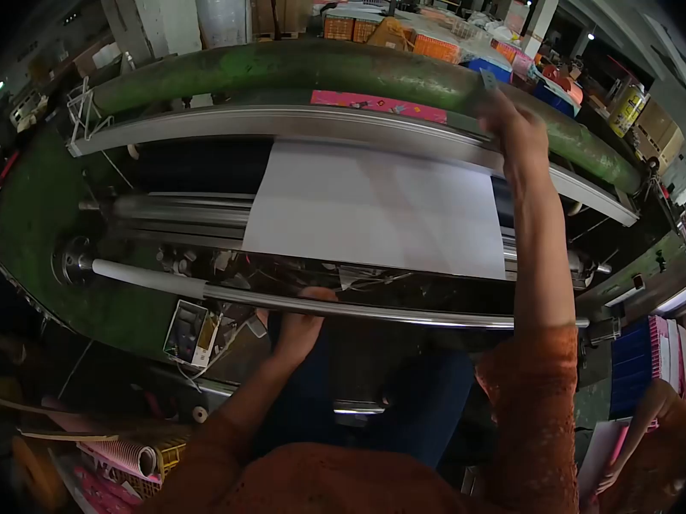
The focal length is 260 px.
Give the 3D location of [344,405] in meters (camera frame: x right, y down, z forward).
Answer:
(0.005, 0.575, 0.903)

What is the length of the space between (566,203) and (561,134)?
322 mm

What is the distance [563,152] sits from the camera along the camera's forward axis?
291 millimetres

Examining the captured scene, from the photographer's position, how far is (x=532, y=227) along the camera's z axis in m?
0.215

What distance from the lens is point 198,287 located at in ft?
1.137

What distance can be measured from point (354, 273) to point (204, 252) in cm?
66.2

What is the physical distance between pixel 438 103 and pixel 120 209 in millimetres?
663

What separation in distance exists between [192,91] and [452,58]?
12.064 feet

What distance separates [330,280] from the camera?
3.392ft

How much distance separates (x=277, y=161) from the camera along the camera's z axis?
477 millimetres

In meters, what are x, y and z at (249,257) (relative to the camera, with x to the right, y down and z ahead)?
(-0.391, 0.002, 1.056)

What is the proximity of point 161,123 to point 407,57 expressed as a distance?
14.49 inches

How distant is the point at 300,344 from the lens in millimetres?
357

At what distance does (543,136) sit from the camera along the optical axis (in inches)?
7.58

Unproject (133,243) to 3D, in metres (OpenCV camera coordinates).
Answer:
(-0.559, -0.039, 0.536)

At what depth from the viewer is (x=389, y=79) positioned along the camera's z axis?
0.889ft

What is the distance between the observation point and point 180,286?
1.150ft
